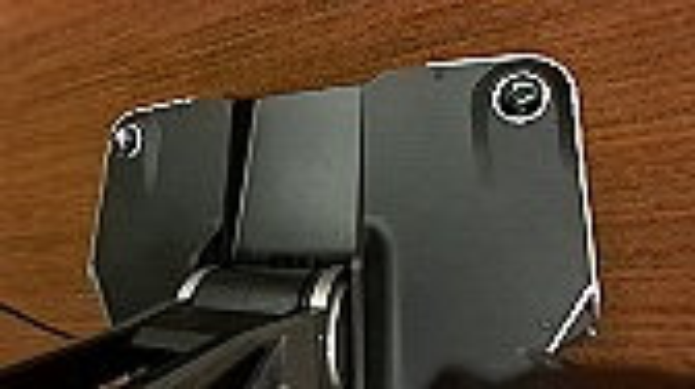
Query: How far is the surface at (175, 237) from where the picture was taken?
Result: 19.9 inches
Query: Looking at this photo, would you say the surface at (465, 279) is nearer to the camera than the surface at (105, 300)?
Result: yes
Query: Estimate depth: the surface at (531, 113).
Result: 15.1 inches
